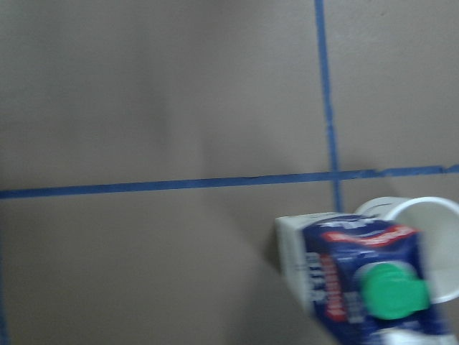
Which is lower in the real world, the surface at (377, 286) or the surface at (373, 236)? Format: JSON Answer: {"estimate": "surface at (373, 236)"}
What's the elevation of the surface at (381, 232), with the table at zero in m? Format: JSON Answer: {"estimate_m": 0.142}
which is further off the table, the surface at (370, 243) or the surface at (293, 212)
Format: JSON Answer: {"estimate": "surface at (370, 243)"}
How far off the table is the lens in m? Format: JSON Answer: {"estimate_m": 0.382}
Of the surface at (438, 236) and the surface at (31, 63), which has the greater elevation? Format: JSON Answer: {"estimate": "surface at (438, 236)"}
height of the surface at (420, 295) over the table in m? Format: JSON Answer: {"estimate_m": 0.174}
